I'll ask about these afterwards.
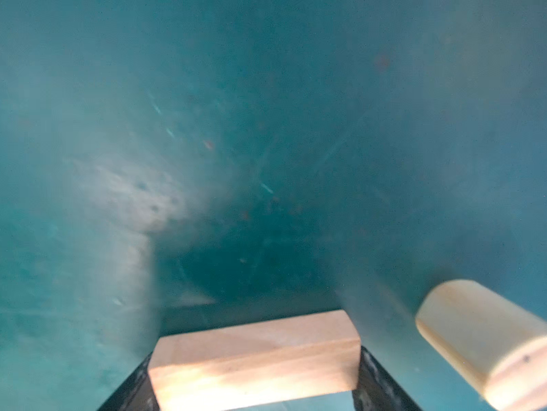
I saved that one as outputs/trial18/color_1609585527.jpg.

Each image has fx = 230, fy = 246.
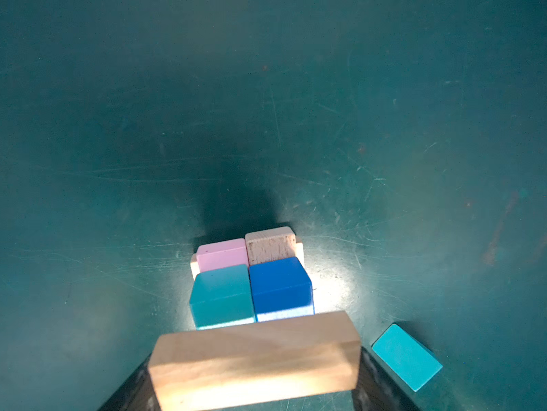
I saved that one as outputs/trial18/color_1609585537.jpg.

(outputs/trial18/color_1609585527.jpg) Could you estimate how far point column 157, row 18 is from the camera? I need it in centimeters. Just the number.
6.4
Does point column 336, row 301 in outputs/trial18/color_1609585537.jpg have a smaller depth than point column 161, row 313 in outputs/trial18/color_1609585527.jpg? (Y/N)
N
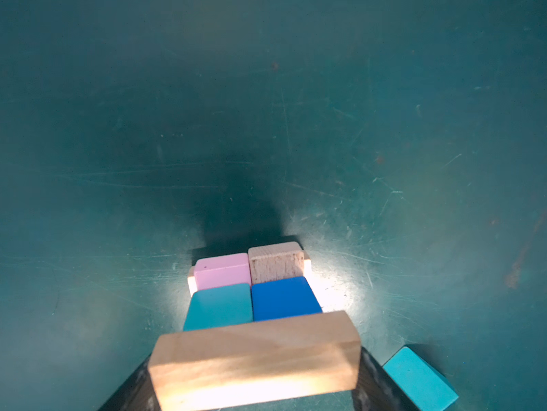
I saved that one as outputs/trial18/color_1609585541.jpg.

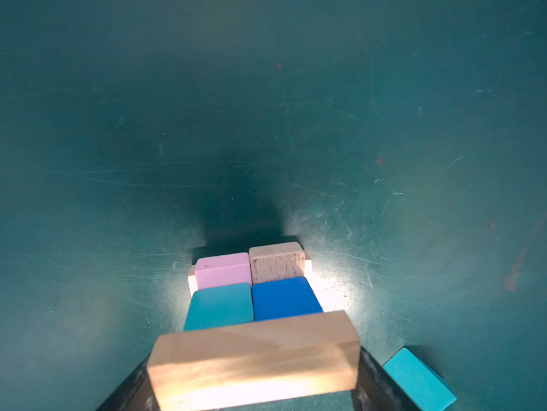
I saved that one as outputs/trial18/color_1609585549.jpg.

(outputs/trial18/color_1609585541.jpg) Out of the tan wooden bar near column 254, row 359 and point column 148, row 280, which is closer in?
tan wooden bar near column 254, row 359
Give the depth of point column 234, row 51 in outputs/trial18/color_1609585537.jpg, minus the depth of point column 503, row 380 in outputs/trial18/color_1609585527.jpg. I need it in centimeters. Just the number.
7.0
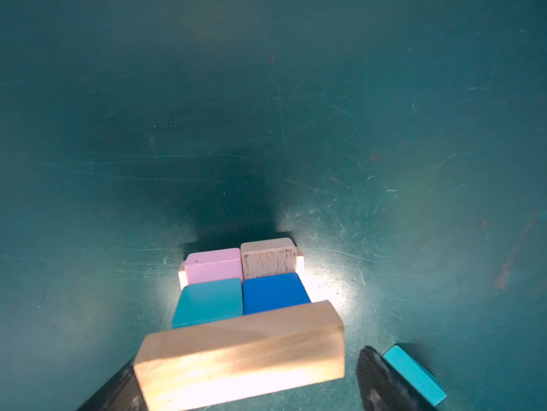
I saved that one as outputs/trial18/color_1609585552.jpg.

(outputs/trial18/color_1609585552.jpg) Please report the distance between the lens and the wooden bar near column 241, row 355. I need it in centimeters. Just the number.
7.8
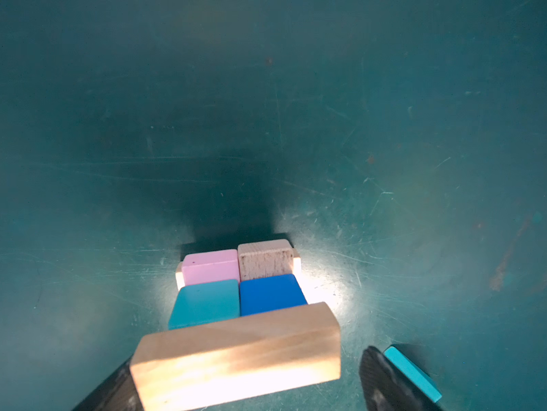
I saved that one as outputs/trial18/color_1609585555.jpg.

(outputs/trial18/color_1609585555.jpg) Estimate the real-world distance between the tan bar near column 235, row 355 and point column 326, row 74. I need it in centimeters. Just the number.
13.8
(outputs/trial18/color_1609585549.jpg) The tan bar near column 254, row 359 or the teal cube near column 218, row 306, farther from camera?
teal cube
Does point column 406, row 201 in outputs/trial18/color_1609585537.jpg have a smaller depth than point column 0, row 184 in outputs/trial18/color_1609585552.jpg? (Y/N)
N
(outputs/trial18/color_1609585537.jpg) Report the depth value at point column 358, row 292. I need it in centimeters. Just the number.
18.8
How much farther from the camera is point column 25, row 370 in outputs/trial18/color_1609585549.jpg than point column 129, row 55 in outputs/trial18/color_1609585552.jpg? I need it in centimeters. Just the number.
2.5
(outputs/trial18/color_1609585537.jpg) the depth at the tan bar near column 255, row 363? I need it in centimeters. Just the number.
7.5
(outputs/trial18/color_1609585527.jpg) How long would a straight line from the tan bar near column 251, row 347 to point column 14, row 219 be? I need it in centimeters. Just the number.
8.9
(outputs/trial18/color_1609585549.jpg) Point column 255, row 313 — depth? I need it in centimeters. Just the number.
10.1
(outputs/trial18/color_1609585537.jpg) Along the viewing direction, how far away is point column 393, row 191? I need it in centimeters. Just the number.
17.5
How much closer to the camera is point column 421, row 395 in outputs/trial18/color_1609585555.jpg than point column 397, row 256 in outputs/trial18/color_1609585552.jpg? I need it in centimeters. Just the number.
10.0
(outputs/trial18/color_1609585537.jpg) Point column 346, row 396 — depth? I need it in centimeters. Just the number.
21.1
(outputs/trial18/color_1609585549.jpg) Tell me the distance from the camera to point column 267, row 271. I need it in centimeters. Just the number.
12.0
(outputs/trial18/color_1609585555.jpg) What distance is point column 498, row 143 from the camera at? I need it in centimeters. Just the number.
16.2
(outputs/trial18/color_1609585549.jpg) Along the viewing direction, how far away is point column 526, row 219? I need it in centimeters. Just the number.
17.5
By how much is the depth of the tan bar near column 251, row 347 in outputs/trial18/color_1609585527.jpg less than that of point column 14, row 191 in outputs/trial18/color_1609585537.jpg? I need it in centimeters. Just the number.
5.6
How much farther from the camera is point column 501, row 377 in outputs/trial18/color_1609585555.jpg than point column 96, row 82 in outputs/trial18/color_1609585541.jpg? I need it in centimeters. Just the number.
9.7
